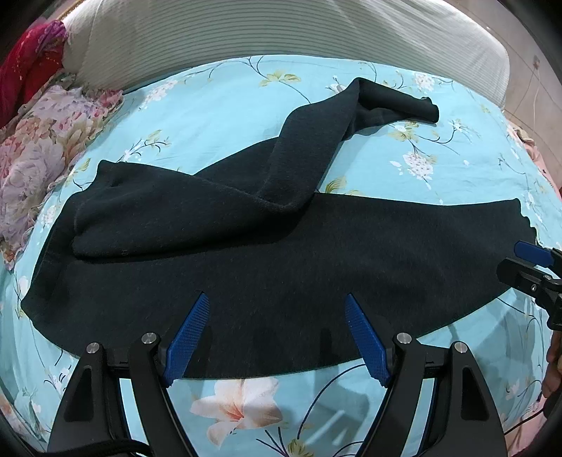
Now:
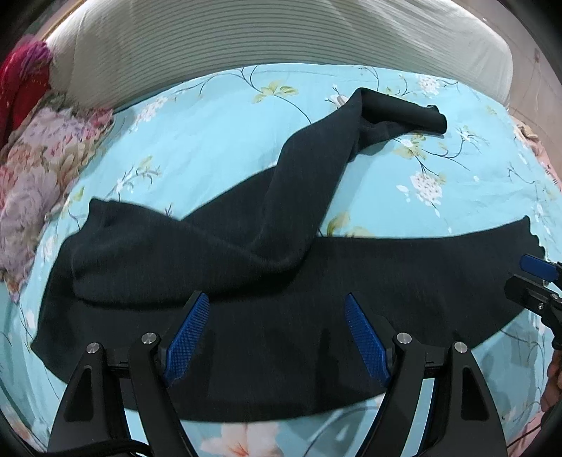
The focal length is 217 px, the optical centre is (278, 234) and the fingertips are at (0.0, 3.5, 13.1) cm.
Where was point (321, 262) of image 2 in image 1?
[320, 215]
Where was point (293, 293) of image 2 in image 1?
[294, 241]
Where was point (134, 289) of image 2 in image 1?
[138, 235]
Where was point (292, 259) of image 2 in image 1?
[295, 203]
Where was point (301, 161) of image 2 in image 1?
[303, 132]
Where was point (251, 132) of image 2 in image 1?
[255, 111]
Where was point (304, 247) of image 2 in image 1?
[305, 196]
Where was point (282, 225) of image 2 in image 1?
[286, 177]
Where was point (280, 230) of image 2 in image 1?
[284, 181]
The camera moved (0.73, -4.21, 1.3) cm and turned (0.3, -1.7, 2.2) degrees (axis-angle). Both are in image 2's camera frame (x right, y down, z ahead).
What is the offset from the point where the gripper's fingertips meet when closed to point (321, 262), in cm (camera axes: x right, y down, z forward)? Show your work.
In image 1: (320, 215)
Lens distortion: small
With the camera's turn undone = (320, 215) rotated by (-0.3, 1.7, -2.2) degrees = (326, 214)
Parallax in y = 214 - 262 = -48 px
Pixels from centre = 214 - 234 = -20 px
Depth = (focal length × move down - pixels from centre × move ahead) / parallax = (217 × (-4.21) - (-20) × 1.3) / (-48) = (-913.57 - (-26)) / (-48) = -887.57 / (-48) = 18.5 cm
Right of the camera = (x - centre x) × depth / focal length = (321 - 278) × 18.5 / 217 = 3.7 cm
Down from the camera = (y - centre y) × depth / focal length = (262 - 234) × 18.5 / 217 = 2.4 cm
Offset = (right, down, depth) - fingertips = (3.7, 2.4, 18.5) - (0.0, 3.5, 13.1) = (3.7, -1.1, 5.4) cm
Between the fingers? no
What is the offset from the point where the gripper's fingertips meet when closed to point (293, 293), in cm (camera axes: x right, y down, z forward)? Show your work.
In image 1: (294, 241)
Lens distortion: small
With the camera's turn undone = (294, 241) rotated by (-0.3, 1.7, -2.2) degrees = (301, 241)
Parallax in y = 241 - 293 = -52 px
Pixels from centre = 241 - 234 = 7 px
Depth = (focal length × move down - pixels from centre × move ahead) / parallax = (217 × (-4.21) - 7 × 1.3) / (-52) = (-913.57 - 9.1) / (-52) = -922.67 / (-52) = 17.7 cm
Right of the camera ≈ 1.2 cm
Down from the camera ≈ 5.0 cm
Offset = (right, down, depth) - fingertips = (1.2, 5.0, 17.7) - (0.0, 3.5, 13.1) = (1.2, 1.5, 4.6) cm
Between the fingers? no
